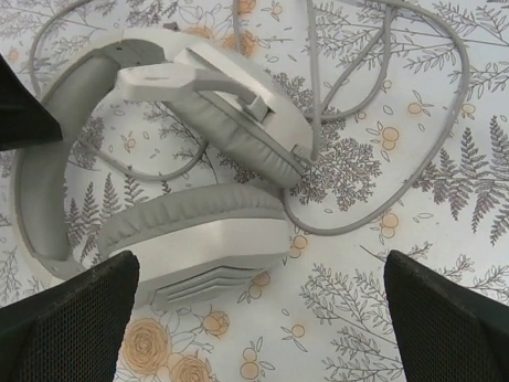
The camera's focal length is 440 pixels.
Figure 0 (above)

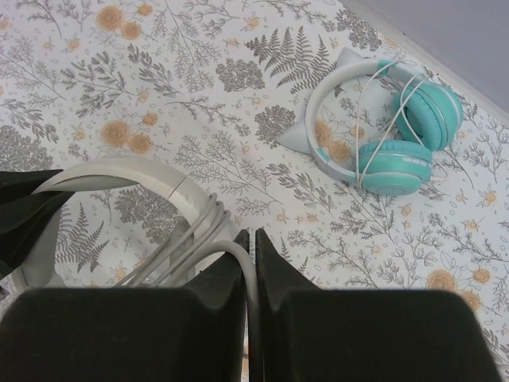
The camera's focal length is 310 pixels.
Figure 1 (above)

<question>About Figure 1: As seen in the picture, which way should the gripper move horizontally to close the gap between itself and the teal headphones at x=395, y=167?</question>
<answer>right</answer>
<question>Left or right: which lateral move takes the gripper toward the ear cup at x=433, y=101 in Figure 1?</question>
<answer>right</answer>
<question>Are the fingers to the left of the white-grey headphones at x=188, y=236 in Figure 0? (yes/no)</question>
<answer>no</answer>
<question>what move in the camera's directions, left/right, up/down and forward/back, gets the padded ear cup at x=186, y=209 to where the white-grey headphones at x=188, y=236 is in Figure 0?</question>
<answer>right: 0.2 centimeters, down: 1.3 centimeters and back: 0.8 centimeters</answer>
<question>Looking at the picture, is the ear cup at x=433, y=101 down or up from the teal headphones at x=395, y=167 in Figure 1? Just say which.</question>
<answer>up</answer>
